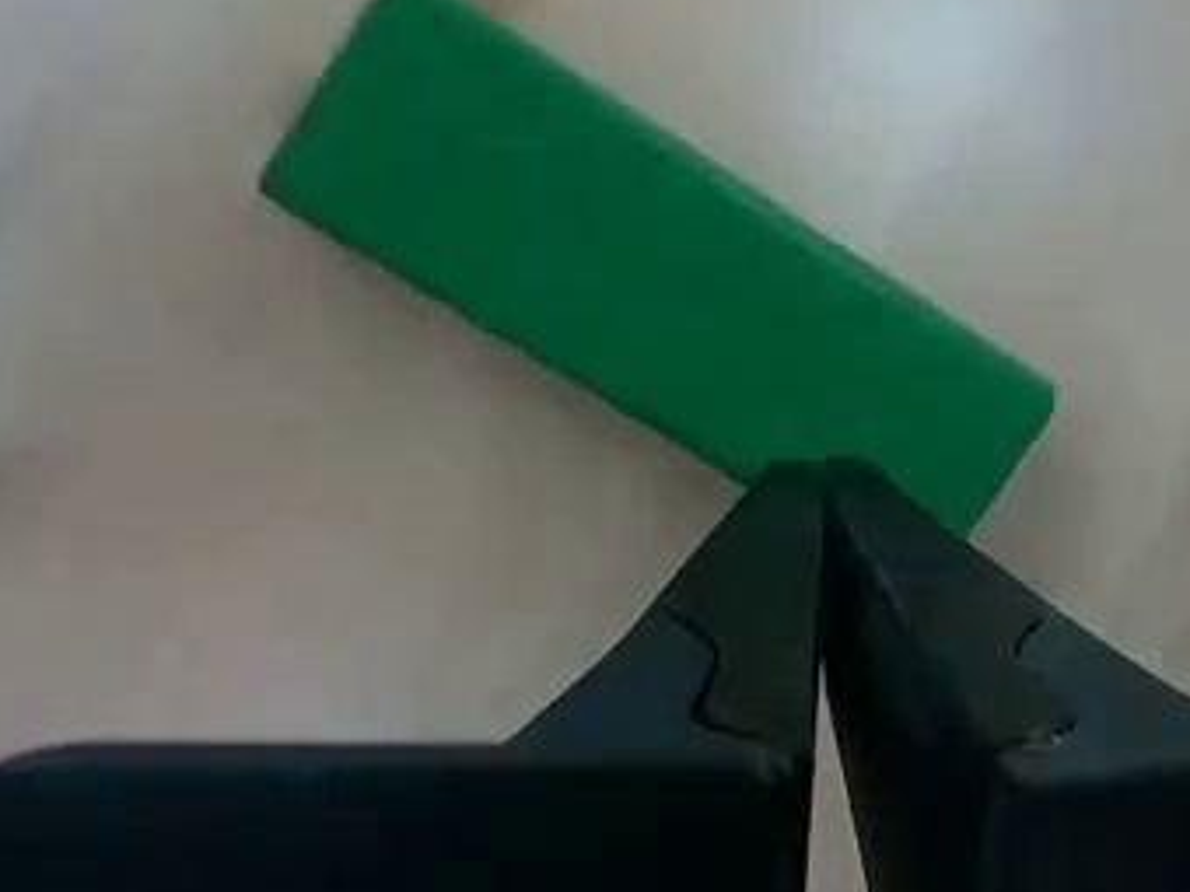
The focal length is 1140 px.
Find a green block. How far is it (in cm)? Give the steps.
Position in the image: (642, 271)
Edges: (326, 74), (992, 500)
Span in the image = √((992 - 326)² + (500 - 74)²) = 791 px
True span ≈ 6.8 cm
Depth = focal length · true span / span in the image = 1140 · 6.8 / 791 = 9.8 cm
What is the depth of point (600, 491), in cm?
11.0
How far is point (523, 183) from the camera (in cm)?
9.4
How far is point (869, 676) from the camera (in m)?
0.08
